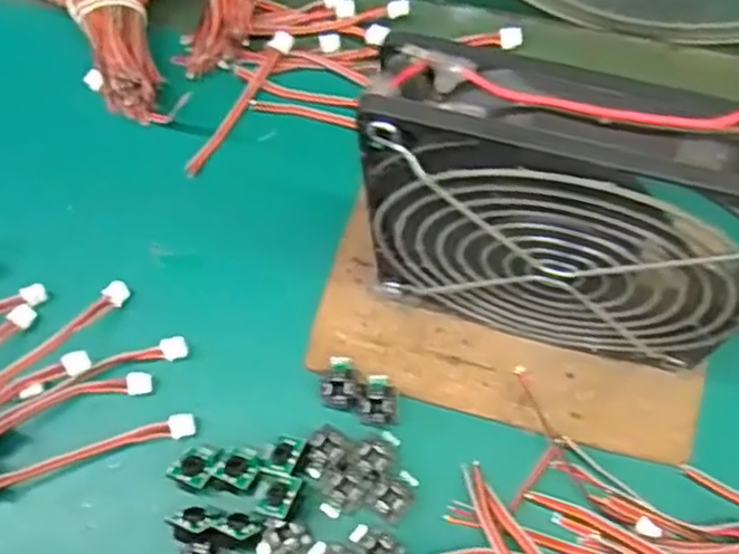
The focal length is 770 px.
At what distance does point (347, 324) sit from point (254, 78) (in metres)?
0.12

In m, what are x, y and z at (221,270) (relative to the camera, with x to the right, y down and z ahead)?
(-0.061, -0.002, 0.319)

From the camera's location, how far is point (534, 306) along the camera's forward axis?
0.858 feet

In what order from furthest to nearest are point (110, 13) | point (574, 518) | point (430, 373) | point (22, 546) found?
1. point (22, 546)
2. point (110, 13)
3. point (430, 373)
4. point (574, 518)

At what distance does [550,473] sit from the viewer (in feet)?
0.90

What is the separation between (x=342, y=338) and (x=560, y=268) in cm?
9.6

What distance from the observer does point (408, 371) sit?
28.9cm

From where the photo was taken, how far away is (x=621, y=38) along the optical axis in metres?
0.35

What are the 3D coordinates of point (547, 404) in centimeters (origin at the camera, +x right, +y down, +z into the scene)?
(6.5, 4.7, 27.8)

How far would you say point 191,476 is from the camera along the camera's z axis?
10.63 inches

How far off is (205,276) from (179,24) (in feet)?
0.43

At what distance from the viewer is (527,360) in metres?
0.29

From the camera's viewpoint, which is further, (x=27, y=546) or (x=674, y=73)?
(x=27, y=546)

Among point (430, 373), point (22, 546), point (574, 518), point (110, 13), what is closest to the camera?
point (574, 518)

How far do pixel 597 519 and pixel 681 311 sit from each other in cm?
7.9

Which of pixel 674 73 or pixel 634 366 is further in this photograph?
pixel 674 73

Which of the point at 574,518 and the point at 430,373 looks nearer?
the point at 574,518

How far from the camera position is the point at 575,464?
27.0 centimetres

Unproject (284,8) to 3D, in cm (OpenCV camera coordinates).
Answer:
(-3.8, -12.2, 36.1)

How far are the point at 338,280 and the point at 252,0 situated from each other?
14.0 cm

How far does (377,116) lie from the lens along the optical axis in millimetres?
195

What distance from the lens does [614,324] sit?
0.26 m
